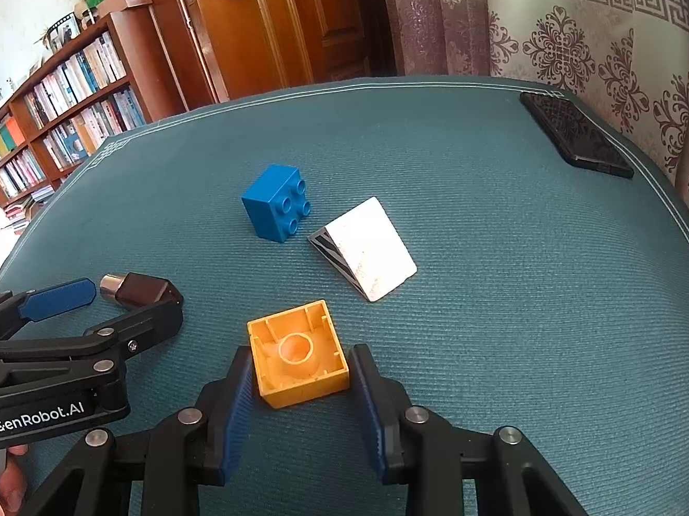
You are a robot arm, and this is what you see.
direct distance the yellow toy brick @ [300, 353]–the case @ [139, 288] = 0.10 metres
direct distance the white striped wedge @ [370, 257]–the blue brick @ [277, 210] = 0.06 metres
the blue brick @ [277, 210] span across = 0.03 metres
